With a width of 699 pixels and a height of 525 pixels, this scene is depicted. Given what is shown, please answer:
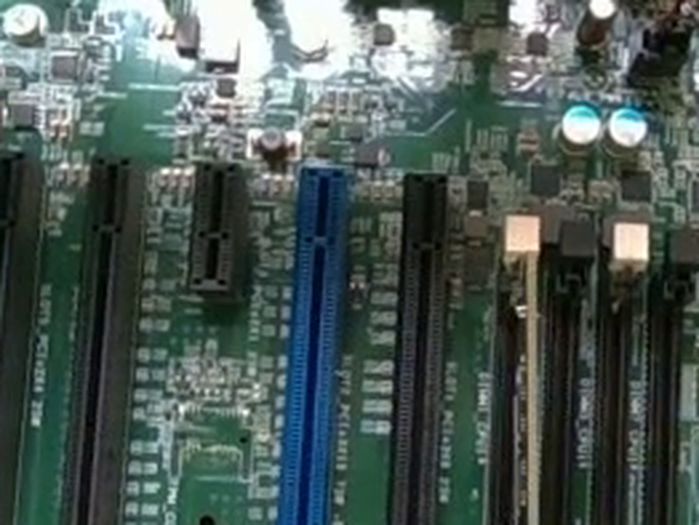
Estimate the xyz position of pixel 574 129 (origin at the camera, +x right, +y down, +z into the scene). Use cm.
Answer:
(4.5, -2.6, 20.9)

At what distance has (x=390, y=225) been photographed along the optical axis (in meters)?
0.216

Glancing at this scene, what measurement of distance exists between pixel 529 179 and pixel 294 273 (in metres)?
0.052

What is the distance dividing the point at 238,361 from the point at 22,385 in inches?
1.67

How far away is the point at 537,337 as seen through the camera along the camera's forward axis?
0.204m

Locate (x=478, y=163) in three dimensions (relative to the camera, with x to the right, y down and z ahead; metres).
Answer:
(0.027, -0.020, 0.218)

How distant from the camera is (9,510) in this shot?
207mm

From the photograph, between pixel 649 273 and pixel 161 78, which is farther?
pixel 161 78

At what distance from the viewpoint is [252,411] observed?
0.210 m

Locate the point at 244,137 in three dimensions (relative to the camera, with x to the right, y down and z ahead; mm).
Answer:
(-21, -25, 222)

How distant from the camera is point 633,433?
203 millimetres

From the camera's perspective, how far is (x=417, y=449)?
0.662 ft

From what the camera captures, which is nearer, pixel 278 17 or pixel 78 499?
pixel 78 499

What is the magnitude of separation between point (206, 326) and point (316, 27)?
0.066 metres

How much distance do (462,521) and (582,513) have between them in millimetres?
24

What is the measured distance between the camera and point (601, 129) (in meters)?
0.212

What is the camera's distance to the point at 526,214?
21.3 cm

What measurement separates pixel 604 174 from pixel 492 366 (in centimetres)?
4.6

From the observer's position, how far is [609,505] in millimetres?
199

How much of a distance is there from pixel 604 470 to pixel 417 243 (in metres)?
0.058

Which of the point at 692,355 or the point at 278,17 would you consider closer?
the point at 692,355
